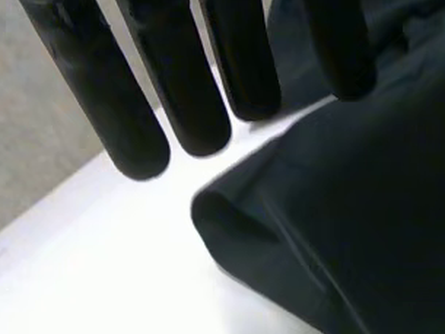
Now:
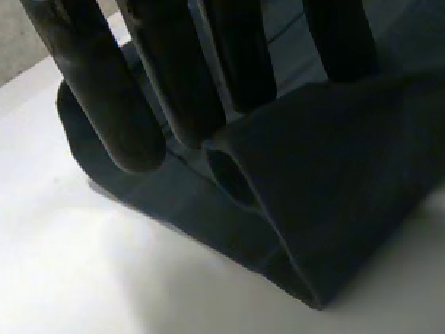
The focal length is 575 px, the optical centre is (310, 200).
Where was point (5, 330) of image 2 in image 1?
out of view
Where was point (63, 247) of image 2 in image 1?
[209, 325]
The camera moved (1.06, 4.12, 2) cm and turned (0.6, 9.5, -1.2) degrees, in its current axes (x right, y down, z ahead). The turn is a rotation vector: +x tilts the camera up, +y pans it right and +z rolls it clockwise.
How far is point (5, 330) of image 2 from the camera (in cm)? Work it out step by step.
Match in image 1: out of view, so can't triangulate
Depth by eye ≈ 20.9 cm
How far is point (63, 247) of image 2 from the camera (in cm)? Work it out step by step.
Match in image 1: (209, 325)
Lens distortion: small
With the camera's turn undone = (209, 325) rotated by (-0.6, -9.5, 1.2) degrees = (104, 334)
Shift in y = 334 - 247 = 87 px
Pixels from centre = 334 - 200 = 134 px
Depth = (focal length × move down - pixels from centre × move ahead) / shift = (575 × 4.12 - 134 × 2) / 87 = (2369 - 268) / 87 = 2101 / 87 = 24.1 cm
